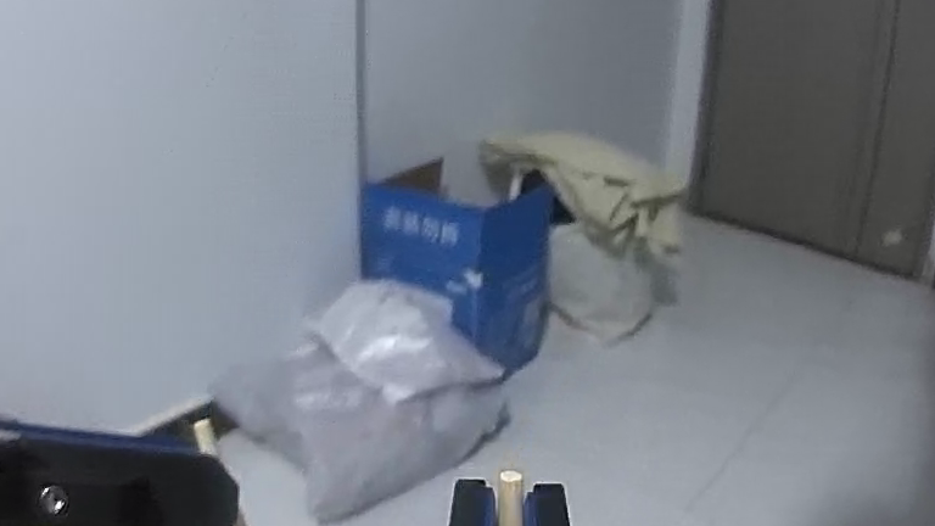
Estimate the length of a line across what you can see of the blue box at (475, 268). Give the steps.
Real span: about 36.0 cm
Edges: (361, 262), (546, 273)
Apparent span = sqrt((546 - 361)^2 + (273 - 262)^2) = 185 px
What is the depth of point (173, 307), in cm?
114.2
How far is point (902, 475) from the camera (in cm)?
125.0
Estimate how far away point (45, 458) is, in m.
0.109
